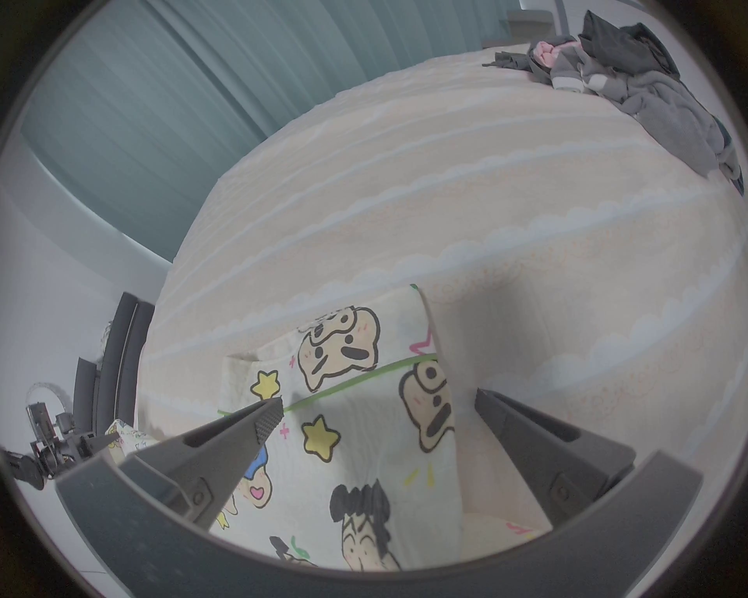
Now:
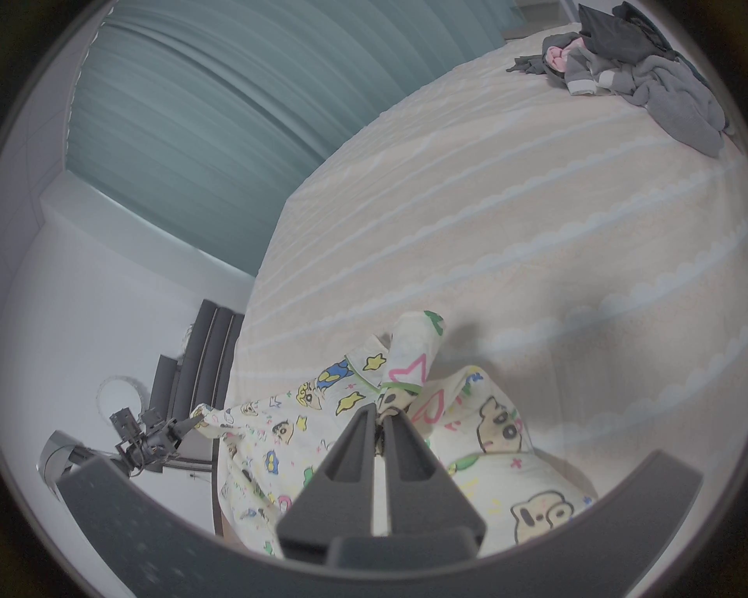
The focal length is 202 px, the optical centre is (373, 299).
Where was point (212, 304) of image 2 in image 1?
[132, 298]
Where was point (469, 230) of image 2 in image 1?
[429, 204]
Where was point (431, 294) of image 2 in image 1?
[363, 301]
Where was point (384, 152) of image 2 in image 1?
[327, 124]
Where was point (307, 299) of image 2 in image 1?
[204, 298]
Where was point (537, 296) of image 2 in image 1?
[547, 313]
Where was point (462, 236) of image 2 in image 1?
[418, 212]
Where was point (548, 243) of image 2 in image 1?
[554, 230]
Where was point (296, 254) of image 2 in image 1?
[207, 240]
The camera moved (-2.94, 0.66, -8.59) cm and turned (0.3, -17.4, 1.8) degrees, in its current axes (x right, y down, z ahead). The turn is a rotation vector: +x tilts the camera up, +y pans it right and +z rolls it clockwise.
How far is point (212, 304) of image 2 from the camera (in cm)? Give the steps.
Same point in image 1: (132, 298)
Lens distortion: too large to triangulate
Depth by eye ≈ 171.2 cm
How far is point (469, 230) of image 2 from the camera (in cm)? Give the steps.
Same point in image 1: (429, 204)
Lens distortion: too large to triangulate
Depth by eye ≈ 20.2 cm
